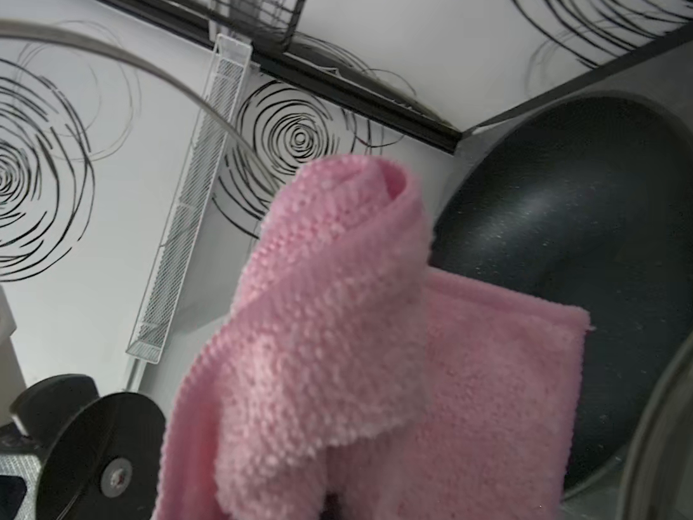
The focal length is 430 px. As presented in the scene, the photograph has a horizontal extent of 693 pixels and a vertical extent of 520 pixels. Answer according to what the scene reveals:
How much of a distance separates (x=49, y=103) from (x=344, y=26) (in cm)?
46.4

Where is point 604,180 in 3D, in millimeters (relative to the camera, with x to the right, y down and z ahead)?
(206, -60, 382)

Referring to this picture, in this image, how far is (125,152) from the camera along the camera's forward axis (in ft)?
2.116

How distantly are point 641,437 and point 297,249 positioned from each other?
226mm

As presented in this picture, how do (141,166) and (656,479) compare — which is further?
(141,166)

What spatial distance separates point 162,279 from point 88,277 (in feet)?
0.421

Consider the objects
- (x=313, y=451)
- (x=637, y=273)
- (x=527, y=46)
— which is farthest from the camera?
(x=527, y=46)

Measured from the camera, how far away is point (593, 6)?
455 mm

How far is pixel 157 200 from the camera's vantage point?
2.159 feet

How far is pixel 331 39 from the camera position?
0.666 metres

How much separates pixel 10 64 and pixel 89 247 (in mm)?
284

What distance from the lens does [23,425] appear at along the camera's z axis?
15.1 centimetres

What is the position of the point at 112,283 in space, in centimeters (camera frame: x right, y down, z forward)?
(-37.9, 3.5, 64.1)

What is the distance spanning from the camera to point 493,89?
2.091ft

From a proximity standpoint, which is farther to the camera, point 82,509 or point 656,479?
point 656,479

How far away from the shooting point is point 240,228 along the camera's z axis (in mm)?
705

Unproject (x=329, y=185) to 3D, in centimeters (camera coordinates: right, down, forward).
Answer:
(-0.4, -1.2, 7.8)

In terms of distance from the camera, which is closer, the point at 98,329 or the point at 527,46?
the point at 527,46

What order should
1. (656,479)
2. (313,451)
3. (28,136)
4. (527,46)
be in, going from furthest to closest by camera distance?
(28,136), (527,46), (656,479), (313,451)

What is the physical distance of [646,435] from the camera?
0.733ft

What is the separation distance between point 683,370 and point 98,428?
0.853ft

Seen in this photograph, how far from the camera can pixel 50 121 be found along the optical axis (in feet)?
2.018

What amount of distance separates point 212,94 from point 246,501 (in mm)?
665
